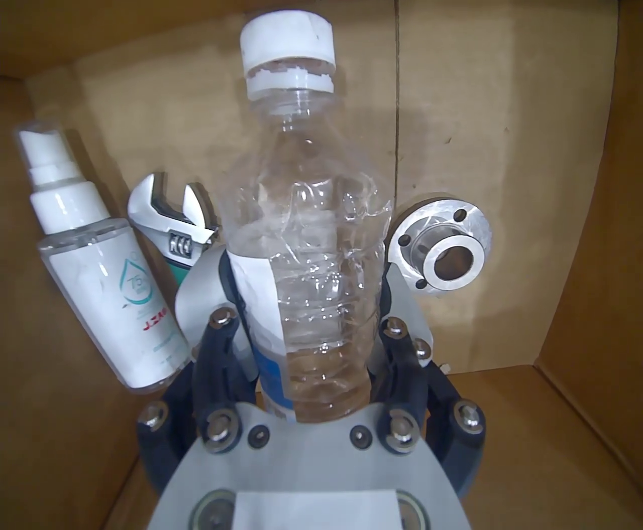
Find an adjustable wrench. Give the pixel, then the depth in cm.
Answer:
(174, 221), 11.8 cm

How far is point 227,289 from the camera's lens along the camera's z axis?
0.098m

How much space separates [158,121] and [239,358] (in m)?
0.112

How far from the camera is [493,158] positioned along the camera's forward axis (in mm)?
113

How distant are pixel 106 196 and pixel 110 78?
5.6 cm

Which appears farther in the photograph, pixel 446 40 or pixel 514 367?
pixel 514 367

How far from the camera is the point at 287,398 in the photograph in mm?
100

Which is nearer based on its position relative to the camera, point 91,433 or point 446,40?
point 446,40

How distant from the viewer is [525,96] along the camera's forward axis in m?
0.102

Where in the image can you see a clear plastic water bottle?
(301,216)

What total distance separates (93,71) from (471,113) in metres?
0.176

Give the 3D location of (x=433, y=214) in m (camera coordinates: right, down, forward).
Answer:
(0.062, -0.027, 0.122)

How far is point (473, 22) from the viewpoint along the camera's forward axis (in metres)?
0.089

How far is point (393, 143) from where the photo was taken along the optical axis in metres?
0.111

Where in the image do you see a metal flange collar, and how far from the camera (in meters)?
(442, 245), 0.124 meters

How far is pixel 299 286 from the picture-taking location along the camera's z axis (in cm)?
8.0

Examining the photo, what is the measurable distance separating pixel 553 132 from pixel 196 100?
0.171 m

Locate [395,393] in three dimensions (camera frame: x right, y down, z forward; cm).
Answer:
(2.4, 3.6, 6.8)

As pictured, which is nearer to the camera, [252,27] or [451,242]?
[252,27]

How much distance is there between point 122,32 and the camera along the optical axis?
88 mm

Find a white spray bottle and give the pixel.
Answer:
[99,282]
